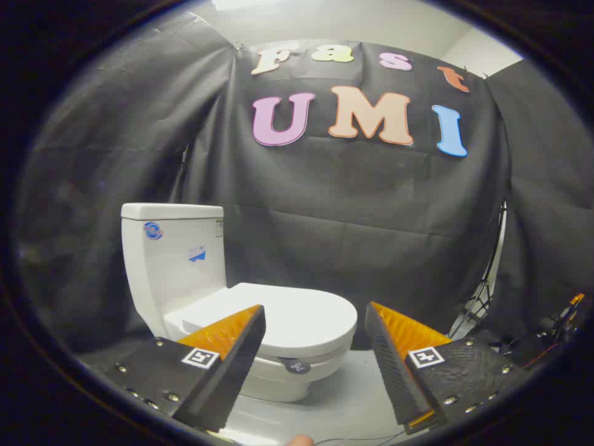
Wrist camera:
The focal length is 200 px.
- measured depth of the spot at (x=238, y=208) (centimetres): 88.6
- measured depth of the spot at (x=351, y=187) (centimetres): 74.8
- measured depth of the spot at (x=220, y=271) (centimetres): 64.8
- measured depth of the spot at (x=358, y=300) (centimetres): 74.9
